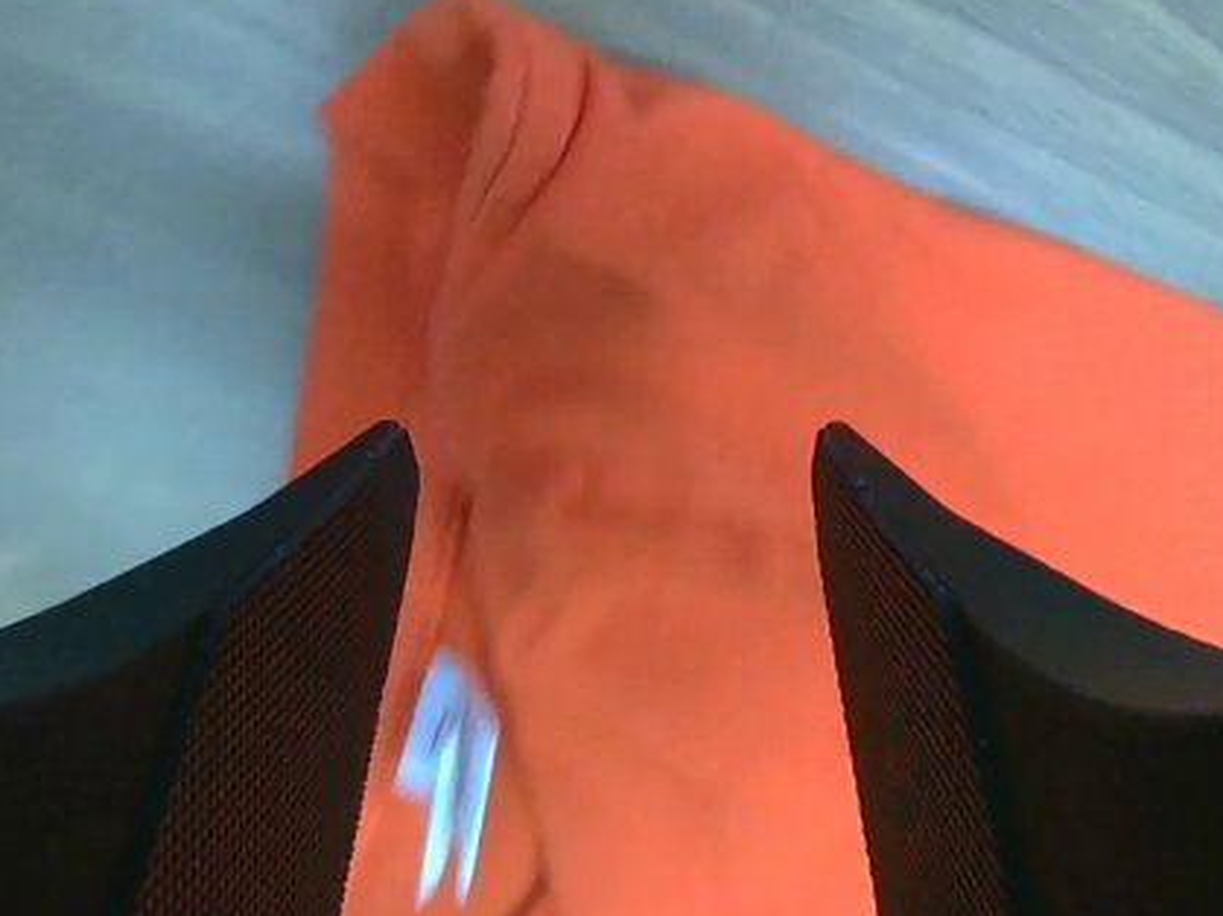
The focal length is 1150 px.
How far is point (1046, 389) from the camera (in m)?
0.20
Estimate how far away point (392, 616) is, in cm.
13.5
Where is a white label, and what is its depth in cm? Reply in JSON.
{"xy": [450, 751], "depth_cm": 19.6}
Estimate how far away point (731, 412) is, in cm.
19.1
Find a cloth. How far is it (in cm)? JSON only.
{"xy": [611, 290], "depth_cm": 18.2}
